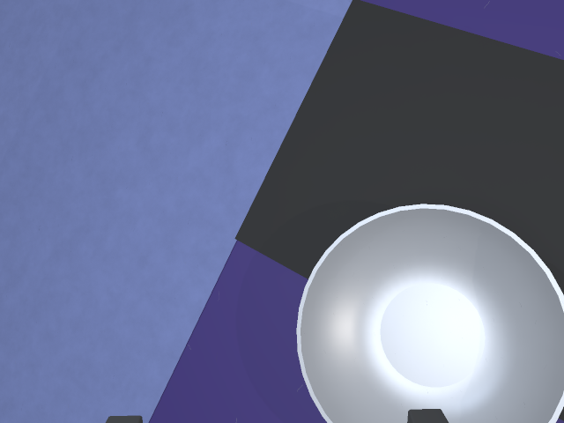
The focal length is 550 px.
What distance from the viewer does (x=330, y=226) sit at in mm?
446

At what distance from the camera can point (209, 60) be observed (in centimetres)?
163.4

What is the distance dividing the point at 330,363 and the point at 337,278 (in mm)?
62

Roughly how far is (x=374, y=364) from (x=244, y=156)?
1.170 metres

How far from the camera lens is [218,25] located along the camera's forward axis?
1642mm

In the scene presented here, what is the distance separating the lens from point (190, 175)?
1592 mm

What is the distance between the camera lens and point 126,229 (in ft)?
5.400

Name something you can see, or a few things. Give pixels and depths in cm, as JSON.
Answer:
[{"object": "bowl", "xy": [432, 322], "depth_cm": 40.1}]

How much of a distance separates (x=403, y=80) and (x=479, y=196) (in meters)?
0.113

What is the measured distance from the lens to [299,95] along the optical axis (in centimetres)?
150.3

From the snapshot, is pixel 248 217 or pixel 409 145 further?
pixel 248 217

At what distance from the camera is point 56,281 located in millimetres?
1713

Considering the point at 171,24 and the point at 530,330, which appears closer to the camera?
the point at 530,330

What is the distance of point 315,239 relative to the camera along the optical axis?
44.9 centimetres

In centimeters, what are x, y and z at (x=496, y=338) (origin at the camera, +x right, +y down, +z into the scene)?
(15.0, 8.9, 38.3)

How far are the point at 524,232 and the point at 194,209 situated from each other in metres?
1.252

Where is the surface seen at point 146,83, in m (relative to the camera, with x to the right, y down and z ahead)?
(-0.421, -0.399, 1.708)
